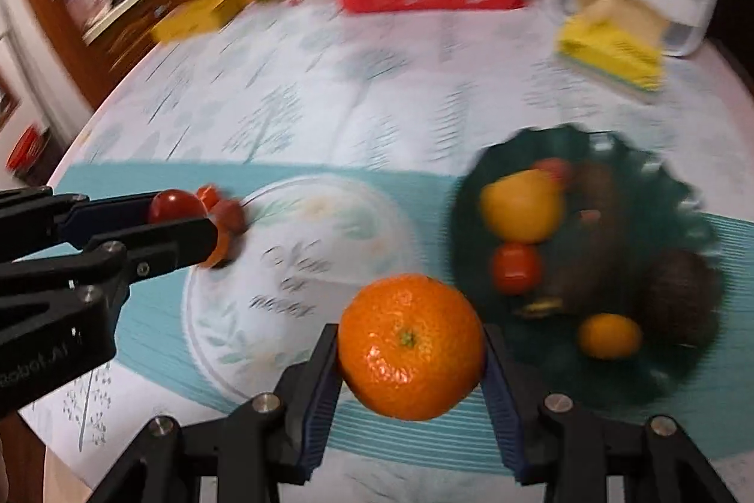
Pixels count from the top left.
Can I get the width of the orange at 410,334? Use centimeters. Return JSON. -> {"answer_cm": 4.2}
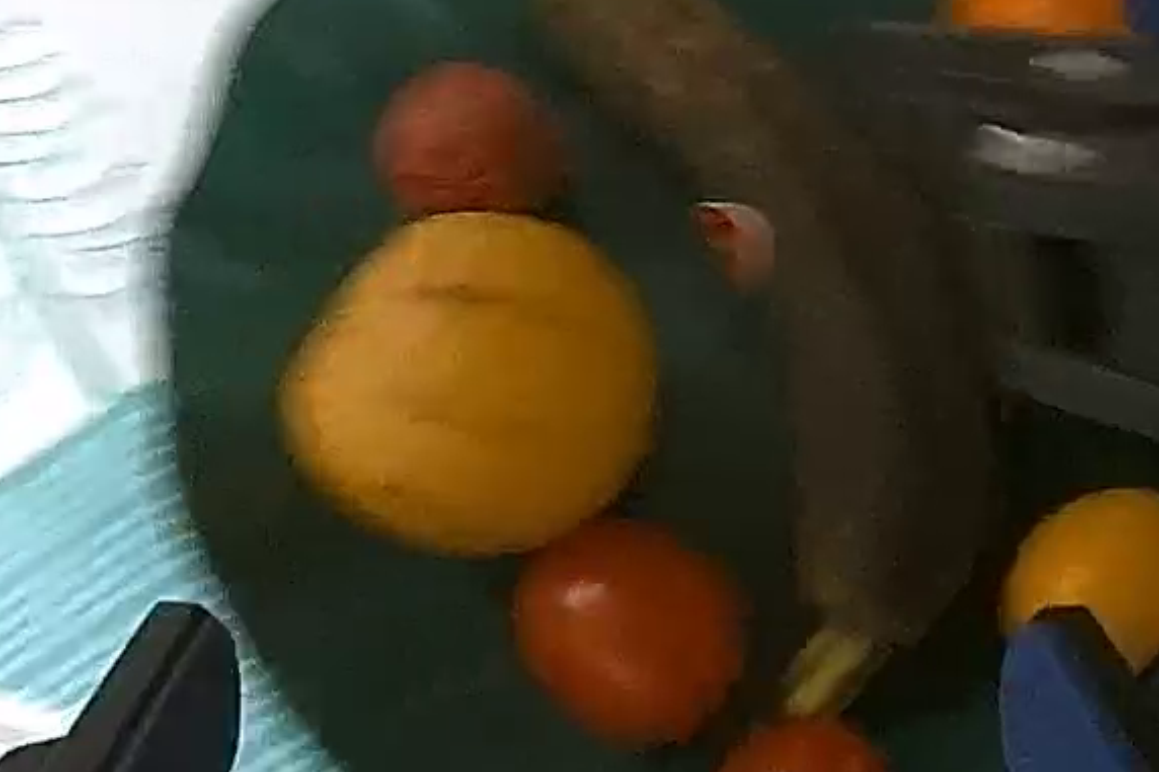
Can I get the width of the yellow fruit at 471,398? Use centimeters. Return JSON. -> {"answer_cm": 5.1}
